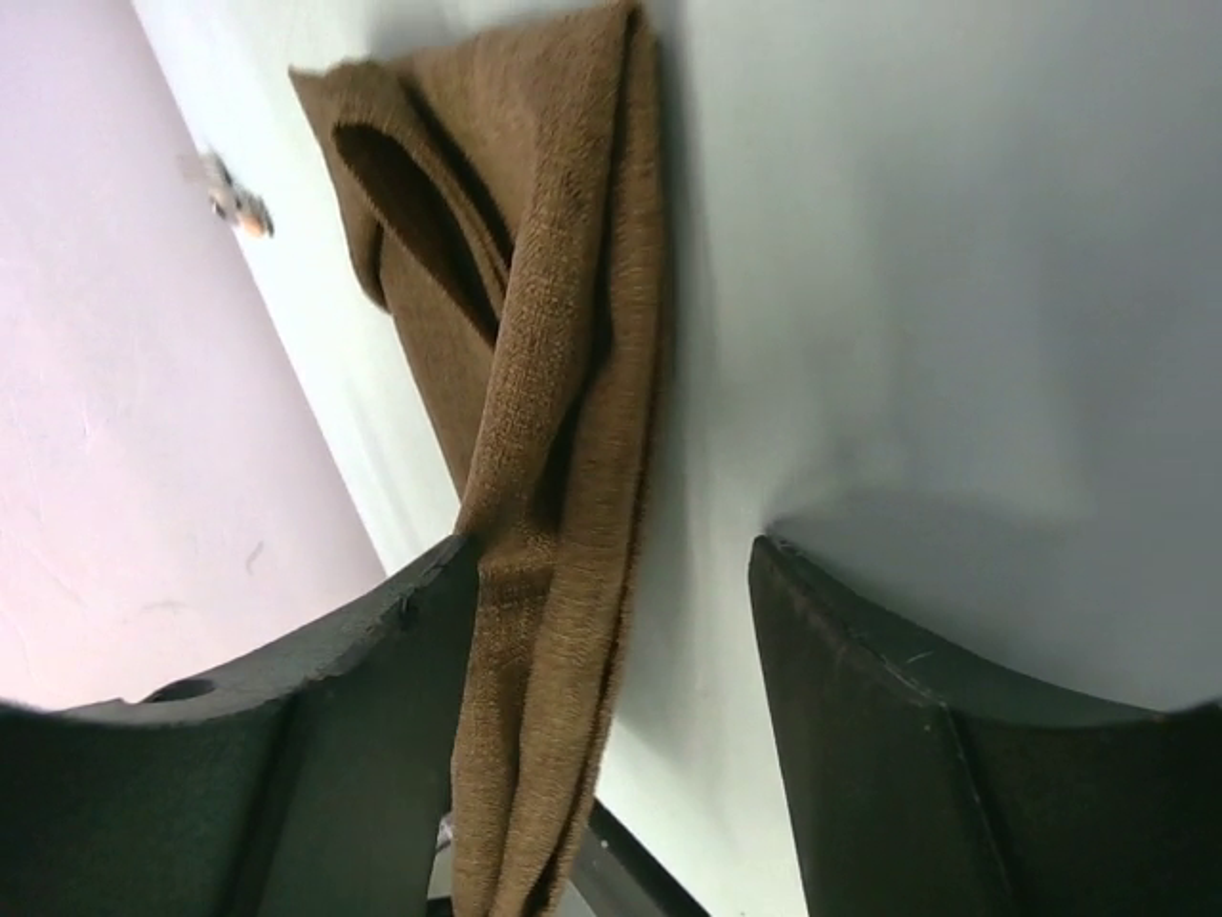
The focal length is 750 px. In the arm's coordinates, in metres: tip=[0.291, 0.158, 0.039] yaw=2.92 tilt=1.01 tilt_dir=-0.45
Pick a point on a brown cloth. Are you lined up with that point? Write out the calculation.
Brown cloth: pixel (493, 161)
Where the gripper would land if it went straight down: (620, 522)
Error right in the image ≈ -0.049 m
Error up in the image ≈ 0.055 m
Image right, in the arm's axes = (cos(yaw), sin(yaw)) = (cos(2.92), sin(2.92)) = (-0.976, 0.220)
Image up, in the arm's axes = (-sin(yaw), cos(yaw)) = (-0.220, -0.976)
Move = error right · image right + error up · image up = -0.049 · (-0.976, 0.220) + 0.055 · (-0.220, -0.976) = (0.036, -0.064) m
Target = tip + move = (0.291, 0.158) + (0.036, -0.064) = (0.327, 0.094) m
Length of the move = √(0.036² + (-0.064)²) = 0.073 m
Lined up (within 0.02 m)? 0.073 ≥ 0.02, so no
